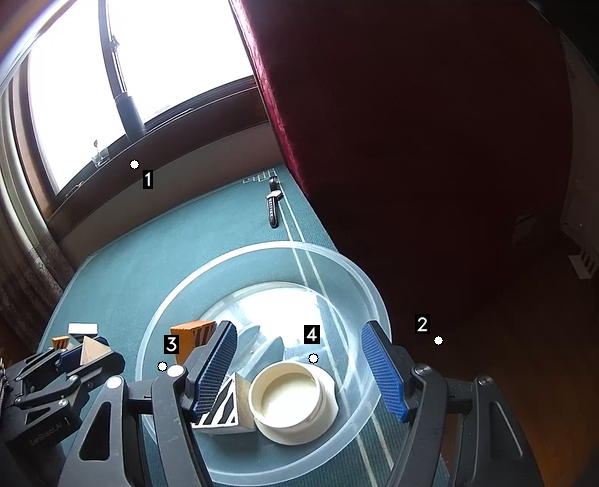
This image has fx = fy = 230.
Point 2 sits 74.6 centimeters from the camera.
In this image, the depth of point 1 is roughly 52.0 centimeters.
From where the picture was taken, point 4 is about 17.6 centimeters away.
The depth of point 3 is 18.4 centimeters.
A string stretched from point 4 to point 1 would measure 72.8 centimeters.
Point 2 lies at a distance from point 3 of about 89.8 centimeters.
